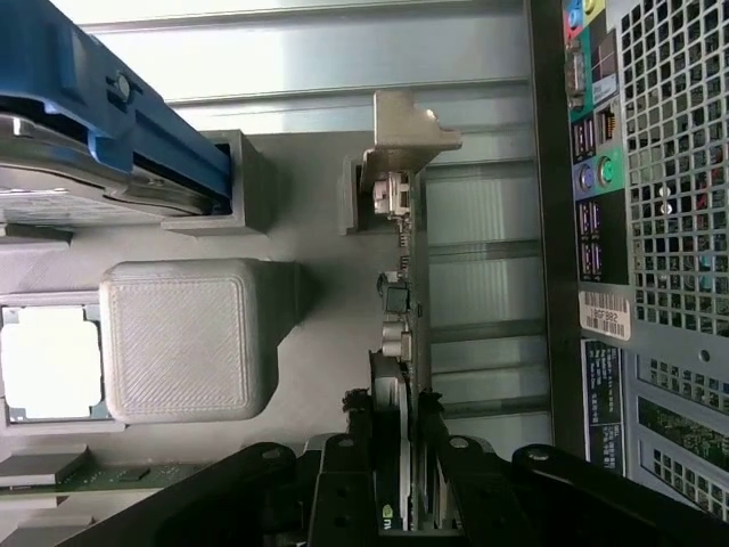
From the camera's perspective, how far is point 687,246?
0.141 meters

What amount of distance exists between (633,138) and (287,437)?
0.196m

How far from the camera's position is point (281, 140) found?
215 mm

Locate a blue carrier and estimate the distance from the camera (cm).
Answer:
(115, 114), 8.8 cm

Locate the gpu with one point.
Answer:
(407,286)

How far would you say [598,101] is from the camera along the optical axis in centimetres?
18.0

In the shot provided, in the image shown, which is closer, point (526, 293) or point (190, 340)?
point (190, 340)

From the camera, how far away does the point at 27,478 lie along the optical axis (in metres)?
0.196

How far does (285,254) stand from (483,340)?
0.351 feet

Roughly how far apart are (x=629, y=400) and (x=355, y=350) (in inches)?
5.12

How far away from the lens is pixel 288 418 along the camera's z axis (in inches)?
8.64

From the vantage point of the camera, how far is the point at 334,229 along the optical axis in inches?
8.50

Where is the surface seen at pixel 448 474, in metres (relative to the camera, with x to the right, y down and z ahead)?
(0.018, 0.041, 0.093)

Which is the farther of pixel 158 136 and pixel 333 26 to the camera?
pixel 333 26

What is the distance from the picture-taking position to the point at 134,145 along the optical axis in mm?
99

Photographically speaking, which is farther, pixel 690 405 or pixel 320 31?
pixel 320 31

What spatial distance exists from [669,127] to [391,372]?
120 millimetres

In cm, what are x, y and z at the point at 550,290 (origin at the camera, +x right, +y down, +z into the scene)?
(8.7, 0.5, 20.8)

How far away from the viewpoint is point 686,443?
0.172 m
